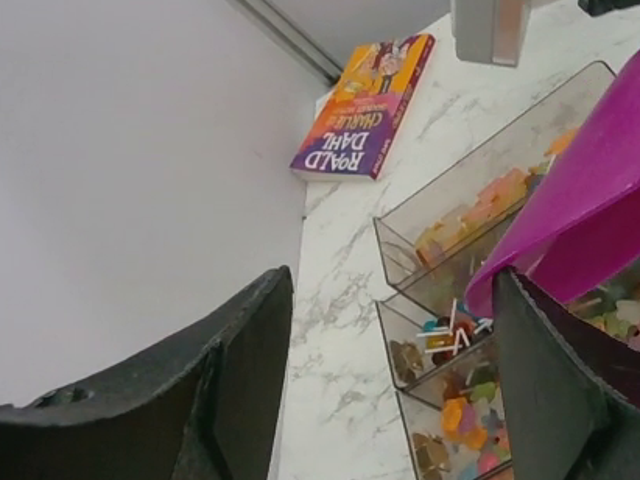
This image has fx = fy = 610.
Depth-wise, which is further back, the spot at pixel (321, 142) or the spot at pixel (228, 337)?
The spot at pixel (321, 142) is deeper.
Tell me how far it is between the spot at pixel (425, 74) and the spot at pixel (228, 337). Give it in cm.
approx 64.5 cm
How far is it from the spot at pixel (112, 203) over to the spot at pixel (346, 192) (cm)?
The distance is about 25.7 cm.
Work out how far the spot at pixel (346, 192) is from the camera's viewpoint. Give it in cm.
Close to 70.0 cm.
